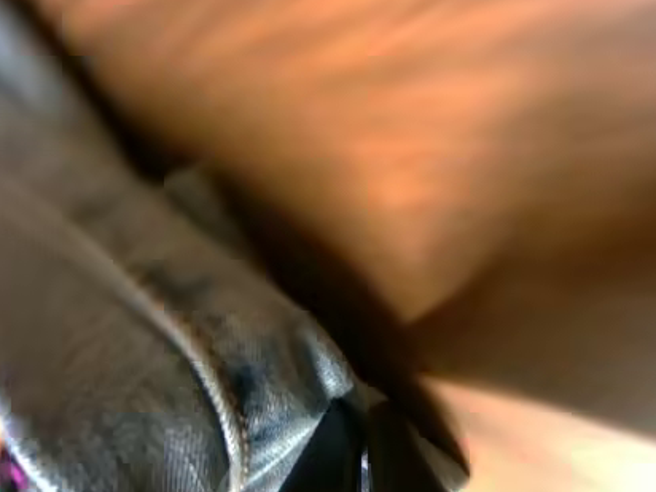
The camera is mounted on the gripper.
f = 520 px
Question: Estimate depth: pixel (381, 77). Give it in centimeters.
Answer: It's roughly 7.4cm from the lens.

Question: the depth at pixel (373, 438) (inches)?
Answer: Looks like 3.0in.

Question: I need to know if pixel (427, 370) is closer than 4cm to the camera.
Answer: No

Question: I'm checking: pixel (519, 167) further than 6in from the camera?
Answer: No

